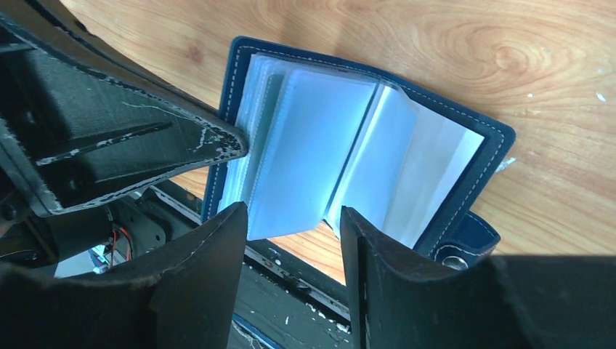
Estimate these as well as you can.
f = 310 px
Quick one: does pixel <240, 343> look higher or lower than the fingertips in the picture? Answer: Lower.
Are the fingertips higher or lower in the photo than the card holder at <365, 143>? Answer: Lower.
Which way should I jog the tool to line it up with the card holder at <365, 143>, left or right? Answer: Right.
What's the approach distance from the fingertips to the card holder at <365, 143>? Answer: Roughly 36 millimetres.
